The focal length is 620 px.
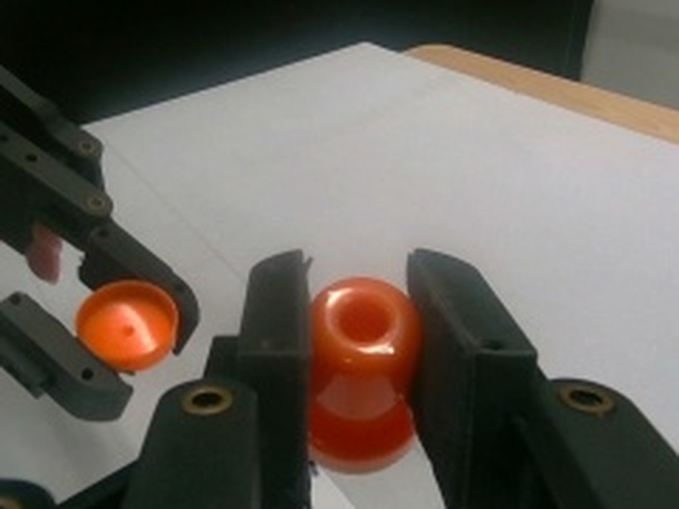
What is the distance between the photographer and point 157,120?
1.632 ft

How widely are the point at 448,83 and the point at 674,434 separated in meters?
0.365

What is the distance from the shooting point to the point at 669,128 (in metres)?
0.477

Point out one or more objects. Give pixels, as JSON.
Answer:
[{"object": "small orange bottle", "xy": [360, 369]}]

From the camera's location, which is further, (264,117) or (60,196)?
(264,117)

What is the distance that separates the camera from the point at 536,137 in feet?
1.435

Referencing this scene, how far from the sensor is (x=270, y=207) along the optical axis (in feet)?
1.245

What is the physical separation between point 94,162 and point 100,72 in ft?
1.259

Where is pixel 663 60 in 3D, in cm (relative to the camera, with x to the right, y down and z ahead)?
(80.2, -48.1, 157.9)

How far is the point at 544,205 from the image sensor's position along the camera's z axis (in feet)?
1.203

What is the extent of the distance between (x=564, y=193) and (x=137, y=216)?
0.855 ft

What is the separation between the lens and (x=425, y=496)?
0.214 meters

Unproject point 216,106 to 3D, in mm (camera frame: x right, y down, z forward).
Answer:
(-104, -125, 516)

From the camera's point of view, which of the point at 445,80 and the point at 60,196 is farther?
the point at 445,80

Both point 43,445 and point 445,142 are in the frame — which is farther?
point 445,142

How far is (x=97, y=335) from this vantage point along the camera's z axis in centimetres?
15.6

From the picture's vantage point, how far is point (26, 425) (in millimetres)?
247

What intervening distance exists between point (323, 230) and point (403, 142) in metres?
0.122
